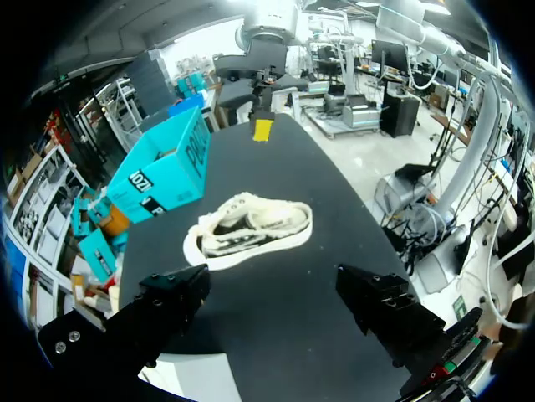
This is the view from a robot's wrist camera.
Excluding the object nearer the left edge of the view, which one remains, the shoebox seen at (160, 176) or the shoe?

The shoe

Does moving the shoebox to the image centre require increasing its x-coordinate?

Yes

